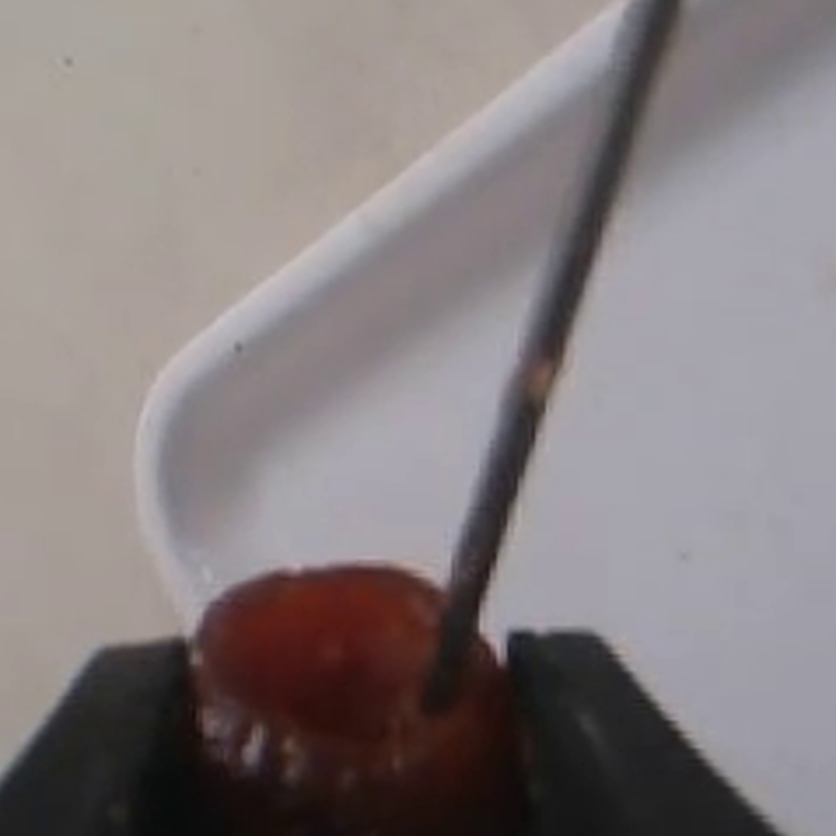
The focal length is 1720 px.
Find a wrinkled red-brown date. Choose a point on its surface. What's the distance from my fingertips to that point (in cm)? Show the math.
Where the fingertips would meet: pixel (346, 764), depth ≈ 12.0 cm
Wrinkled red-brown date: pixel (365, 813), depth ≈ 10.4 cm
Ahead = object depth − fingertip depth = 10.4 − 12.0 = -1.6 cm
Right of the fingertips ≈ 0.1 cm
Down from the fingertips ≈ -0.1 cm
Distance = √(ahead² + right² + down²) = √((-1.6)² + 0.1² + (-0.1)²) = 1.6 cm
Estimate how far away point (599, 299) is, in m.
0.232
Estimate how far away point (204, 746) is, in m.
0.108
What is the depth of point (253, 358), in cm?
26.7
